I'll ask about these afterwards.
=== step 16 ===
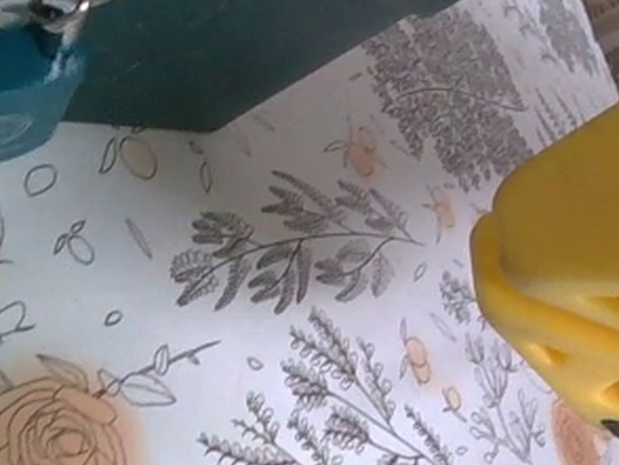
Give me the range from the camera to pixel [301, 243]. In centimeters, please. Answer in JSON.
{"result_cm": 21.2}
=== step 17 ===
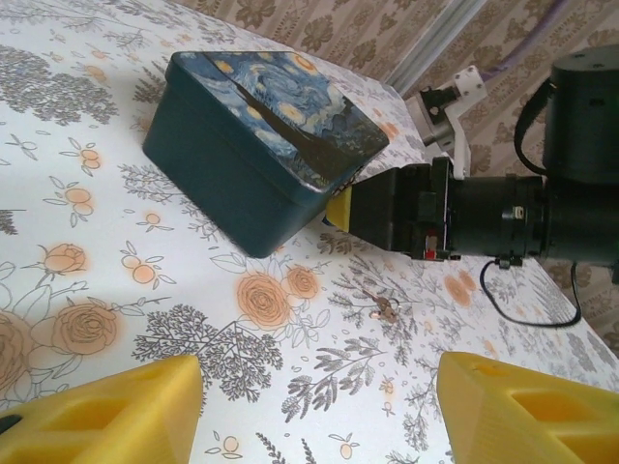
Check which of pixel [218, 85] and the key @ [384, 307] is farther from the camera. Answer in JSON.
{"result": "key @ [384, 307]"}
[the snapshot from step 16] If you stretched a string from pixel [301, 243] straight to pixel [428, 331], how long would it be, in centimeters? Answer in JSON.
{"result_cm": 5.8}
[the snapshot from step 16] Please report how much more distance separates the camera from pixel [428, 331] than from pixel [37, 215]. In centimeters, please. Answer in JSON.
{"result_cm": 9.6}
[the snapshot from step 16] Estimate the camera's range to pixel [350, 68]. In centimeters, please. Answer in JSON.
{"result_cm": 27.1}
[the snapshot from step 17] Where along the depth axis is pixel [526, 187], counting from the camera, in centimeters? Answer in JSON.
{"result_cm": 24.3}
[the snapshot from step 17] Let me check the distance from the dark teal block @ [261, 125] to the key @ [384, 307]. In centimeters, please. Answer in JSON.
{"result_cm": 18.6}
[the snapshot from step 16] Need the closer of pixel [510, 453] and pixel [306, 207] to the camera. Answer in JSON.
{"result": "pixel [306, 207]"}
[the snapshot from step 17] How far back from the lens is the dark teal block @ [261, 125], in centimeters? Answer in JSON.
{"result_cm": 23.9}
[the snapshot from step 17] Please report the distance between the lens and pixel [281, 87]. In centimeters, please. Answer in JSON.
{"result_cm": 29.2}
